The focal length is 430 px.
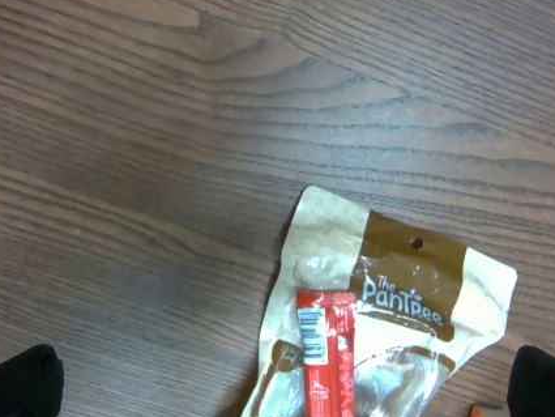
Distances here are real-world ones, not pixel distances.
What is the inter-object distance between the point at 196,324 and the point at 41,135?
0.15m

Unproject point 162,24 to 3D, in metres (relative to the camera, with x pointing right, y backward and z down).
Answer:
(-0.066, -0.247, -0.106)

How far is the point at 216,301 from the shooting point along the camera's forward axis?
0.27 metres

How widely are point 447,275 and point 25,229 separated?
0.853 feet

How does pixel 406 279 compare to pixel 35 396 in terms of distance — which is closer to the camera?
pixel 35 396

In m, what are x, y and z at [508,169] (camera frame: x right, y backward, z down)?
(0.147, -0.269, -0.025)

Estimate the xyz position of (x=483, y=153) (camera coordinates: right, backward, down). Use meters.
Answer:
(0.130, -0.267, -0.034)

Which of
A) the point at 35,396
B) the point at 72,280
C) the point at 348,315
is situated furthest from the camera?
the point at 72,280

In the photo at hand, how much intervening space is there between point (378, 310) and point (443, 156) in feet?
0.34

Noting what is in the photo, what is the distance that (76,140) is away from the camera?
0.25 meters

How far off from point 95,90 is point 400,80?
181 mm

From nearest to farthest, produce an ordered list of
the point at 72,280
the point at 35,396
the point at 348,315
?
the point at 35,396 → the point at 348,315 → the point at 72,280

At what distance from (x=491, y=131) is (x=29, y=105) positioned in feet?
0.92

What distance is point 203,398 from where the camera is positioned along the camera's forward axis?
0.912ft

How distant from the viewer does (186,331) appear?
10.68 inches

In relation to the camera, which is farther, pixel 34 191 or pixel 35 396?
pixel 34 191

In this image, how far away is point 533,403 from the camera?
0.08 metres

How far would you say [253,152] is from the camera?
0.26m

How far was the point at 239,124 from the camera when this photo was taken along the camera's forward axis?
0.841ft

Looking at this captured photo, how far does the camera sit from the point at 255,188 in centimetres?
26.2

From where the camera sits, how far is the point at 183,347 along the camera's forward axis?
0.27 m

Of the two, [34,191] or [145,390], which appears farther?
[145,390]

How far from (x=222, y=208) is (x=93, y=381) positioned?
14.2 centimetres
